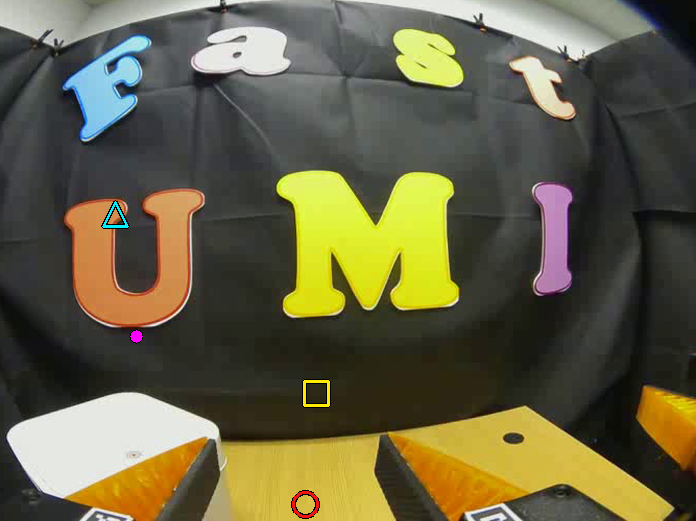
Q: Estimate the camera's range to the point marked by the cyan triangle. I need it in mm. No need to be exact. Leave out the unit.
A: 530
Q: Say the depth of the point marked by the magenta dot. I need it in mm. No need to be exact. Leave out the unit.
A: 507
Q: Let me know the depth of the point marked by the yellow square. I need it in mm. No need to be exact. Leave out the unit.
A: 577
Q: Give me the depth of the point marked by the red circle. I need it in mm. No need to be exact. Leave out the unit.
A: 403
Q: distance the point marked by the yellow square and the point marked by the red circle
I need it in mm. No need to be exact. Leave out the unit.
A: 242
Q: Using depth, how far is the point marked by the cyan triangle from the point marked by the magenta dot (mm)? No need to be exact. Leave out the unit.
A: 276
